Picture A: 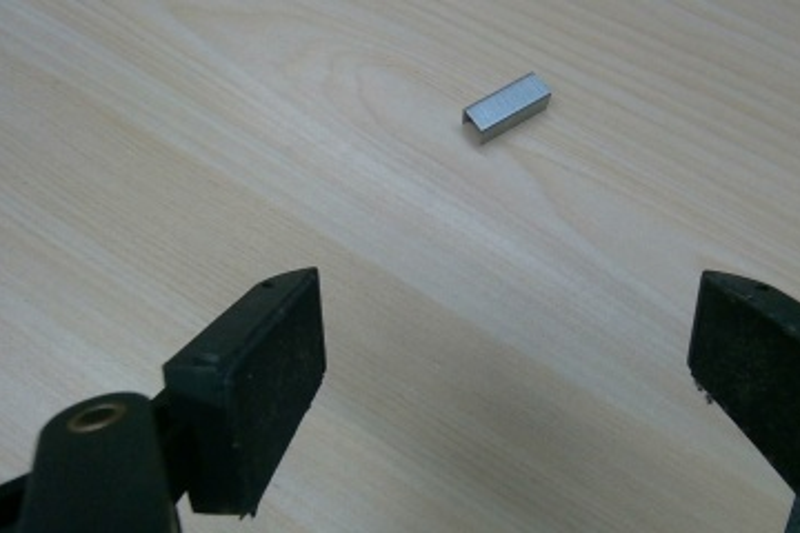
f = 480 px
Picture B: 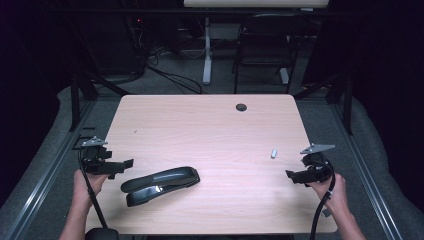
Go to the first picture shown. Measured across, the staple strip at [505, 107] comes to 0.014 metres.
